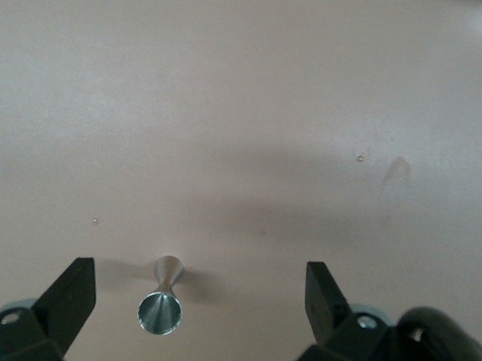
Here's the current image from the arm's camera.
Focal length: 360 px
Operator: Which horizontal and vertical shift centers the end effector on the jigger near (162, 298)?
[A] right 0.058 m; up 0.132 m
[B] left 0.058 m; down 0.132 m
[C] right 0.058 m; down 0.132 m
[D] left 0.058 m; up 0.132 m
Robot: [B] left 0.058 m; down 0.132 m
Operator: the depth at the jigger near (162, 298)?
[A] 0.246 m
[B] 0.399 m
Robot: [B] 0.399 m
